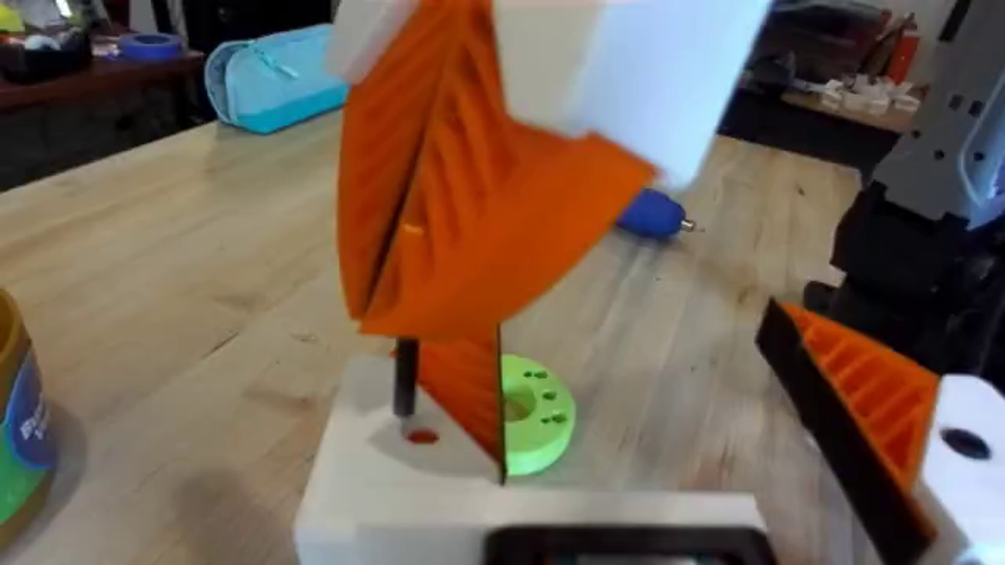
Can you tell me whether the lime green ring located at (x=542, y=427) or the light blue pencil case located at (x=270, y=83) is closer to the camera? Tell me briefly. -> Closer: the lime green ring
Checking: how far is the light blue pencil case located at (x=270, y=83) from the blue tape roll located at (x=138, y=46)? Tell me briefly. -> Around 95.8cm, point to point.
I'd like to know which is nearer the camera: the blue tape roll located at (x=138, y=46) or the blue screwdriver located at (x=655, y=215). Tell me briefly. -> The blue screwdriver, by the look of it.
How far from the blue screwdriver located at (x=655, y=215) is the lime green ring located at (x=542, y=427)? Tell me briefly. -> Looks like 29.7cm.
